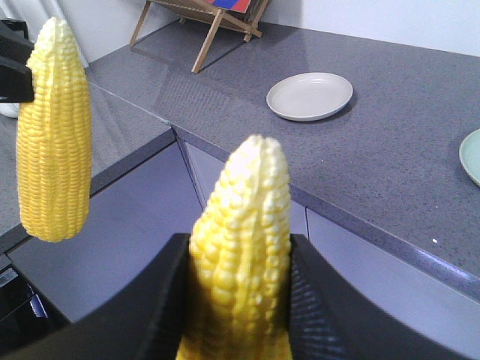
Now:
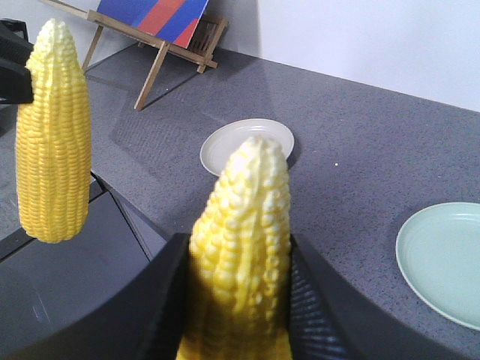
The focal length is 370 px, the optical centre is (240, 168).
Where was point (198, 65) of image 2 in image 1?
[245, 34]
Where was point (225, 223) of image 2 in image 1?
moved
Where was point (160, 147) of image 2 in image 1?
[226, 99]
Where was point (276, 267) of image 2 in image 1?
moved
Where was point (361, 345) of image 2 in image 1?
on the gripper
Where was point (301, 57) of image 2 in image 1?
[343, 24]
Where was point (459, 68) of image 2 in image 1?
out of view
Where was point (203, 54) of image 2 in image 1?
[250, 24]
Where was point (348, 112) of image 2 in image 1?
[395, 65]
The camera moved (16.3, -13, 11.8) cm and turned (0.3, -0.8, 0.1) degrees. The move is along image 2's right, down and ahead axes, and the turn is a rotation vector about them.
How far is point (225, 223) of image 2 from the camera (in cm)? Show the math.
In image 1: it moved, so can't triangulate
Depth by eye ≈ 9.9 cm
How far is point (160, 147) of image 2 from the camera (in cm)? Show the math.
In image 1: (226, 99)
Lens distortion: small
With the camera's turn undone = (226, 99) rotated by (-0.3, 0.8, -0.1) degrees = (231, 101)
Shift in x = 231 − 160 = 71 px
Pixels from centre = 231 − 240 = -9 px
Depth = (focal length × move right − pixels from centre × move ahead) ÷ shift = (370 × 16.3 − (-9) × 11.8) ÷ 71 = (6031 − (-106.2)) ÷ 71 = 6137.2 ÷ 71 = 86.4 cm
